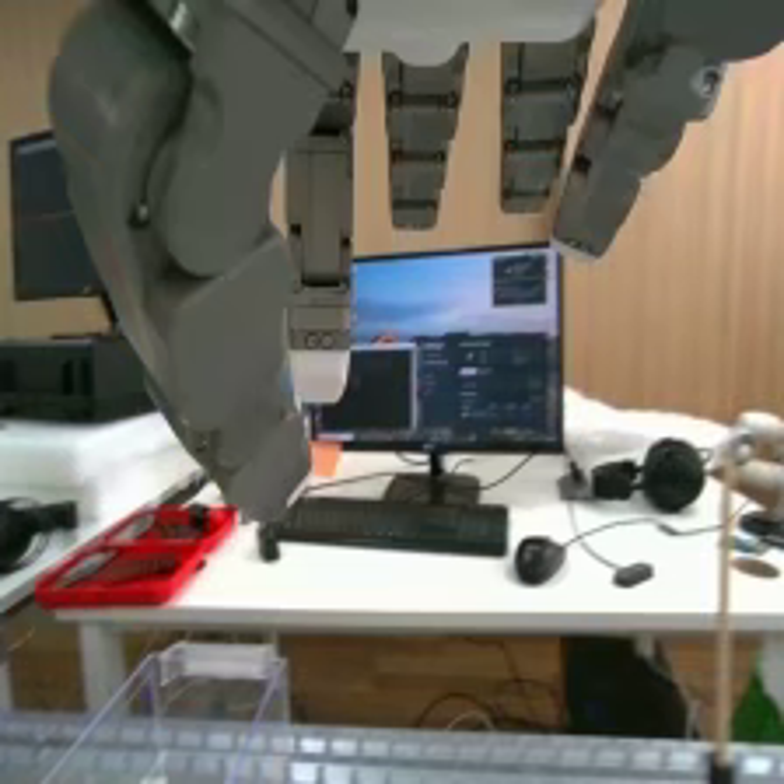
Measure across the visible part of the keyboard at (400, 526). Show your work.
True span ≈ 40.6 cm
Opposite edges: (285, 521), (505, 531)
Apparent span = √((505 − 285)² + (531 − 521)²) = 220 px
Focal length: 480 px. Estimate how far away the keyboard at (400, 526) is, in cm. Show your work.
Depth = focal length × true span / apparent span = 480 × 40.6 / 220 = 88.6 cm
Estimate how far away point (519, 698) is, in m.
1.69
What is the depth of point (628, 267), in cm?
234.2
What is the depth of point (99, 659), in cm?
72.3
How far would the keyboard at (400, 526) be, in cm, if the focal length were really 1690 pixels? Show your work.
Depth = focal length × true span / apparent span = 1690 × 40.6 / 220 = 311.9 cm
